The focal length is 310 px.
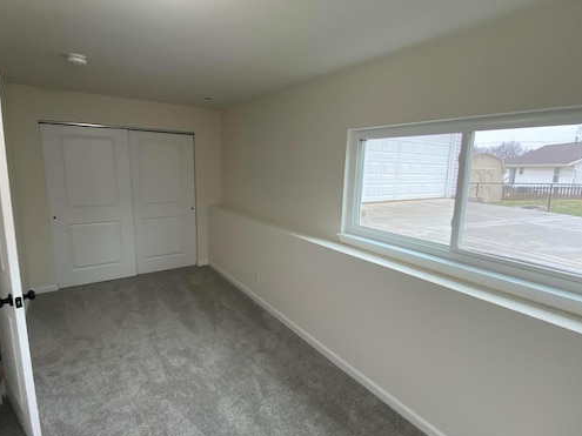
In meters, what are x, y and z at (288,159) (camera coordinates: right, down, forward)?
(-0.02, -0.58, 3.03)

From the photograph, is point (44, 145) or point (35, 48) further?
point (44, 145)

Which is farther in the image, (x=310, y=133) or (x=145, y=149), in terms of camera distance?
(x=145, y=149)

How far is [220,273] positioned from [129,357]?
1901 mm

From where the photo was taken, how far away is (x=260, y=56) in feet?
7.05

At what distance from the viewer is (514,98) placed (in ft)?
4.96

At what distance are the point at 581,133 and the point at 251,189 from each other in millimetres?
2981

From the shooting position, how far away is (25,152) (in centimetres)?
324

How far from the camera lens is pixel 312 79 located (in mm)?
2648

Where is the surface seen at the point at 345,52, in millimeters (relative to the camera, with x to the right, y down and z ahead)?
(357, -1098, 2017)

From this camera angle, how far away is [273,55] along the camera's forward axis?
2.12 m

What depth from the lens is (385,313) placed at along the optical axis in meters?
2.01

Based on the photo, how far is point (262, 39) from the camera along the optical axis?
1.85 metres

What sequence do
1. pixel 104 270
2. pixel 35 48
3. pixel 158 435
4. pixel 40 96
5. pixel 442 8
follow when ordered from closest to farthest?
pixel 442 8, pixel 158 435, pixel 35 48, pixel 40 96, pixel 104 270

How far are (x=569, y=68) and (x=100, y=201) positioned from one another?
431 centimetres

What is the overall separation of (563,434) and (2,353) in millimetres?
2995

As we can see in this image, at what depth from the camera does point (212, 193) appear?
4.49 metres

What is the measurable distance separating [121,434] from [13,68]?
9.60 feet

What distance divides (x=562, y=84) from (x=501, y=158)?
0.43 meters

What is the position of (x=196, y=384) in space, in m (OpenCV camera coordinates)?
(-0.65, 1.15, 2.12)

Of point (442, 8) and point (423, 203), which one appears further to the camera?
point (423, 203)

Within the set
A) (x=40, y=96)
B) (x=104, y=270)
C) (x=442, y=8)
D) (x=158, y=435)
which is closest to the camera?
(x=442, y=8)

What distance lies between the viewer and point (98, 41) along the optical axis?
1922 millimetres
